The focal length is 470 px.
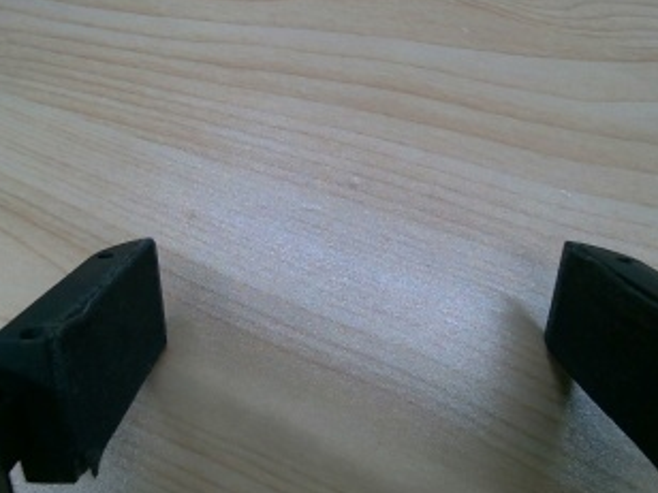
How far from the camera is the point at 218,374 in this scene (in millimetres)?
99

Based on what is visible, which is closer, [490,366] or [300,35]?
[490,366]

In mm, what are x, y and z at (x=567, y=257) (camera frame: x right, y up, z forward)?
(44, -2, 87)

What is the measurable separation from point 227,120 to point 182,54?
1.19 inches

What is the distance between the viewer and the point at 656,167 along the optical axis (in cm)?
12.5

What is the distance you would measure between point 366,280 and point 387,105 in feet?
0.18

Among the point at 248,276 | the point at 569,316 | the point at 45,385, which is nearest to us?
the point at 45,385

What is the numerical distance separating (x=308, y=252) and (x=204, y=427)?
45mm

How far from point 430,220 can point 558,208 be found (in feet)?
0.11

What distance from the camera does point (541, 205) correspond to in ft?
0.39

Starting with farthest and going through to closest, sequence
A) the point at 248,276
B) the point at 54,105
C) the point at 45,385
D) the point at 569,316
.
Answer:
1. the point at 54,105
2. the point at 248,276
3. the point at 569,316
4. the point at 45,385

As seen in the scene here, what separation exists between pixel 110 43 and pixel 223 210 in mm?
72

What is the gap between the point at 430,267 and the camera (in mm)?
111

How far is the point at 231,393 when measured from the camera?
0.319ft

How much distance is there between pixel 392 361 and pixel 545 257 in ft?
0.15

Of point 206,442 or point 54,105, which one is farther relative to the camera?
point 54,105

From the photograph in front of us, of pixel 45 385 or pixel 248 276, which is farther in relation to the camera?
pixel 248 276

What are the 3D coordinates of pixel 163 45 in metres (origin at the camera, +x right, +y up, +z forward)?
(-0.051, 0.062, 0.141)

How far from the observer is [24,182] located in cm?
11.9

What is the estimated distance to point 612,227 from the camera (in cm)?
11.7

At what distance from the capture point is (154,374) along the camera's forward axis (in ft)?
0.33

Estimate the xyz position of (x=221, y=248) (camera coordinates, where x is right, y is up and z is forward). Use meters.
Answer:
(-0.026, -0.001, 0.112)

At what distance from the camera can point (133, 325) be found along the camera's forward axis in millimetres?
78
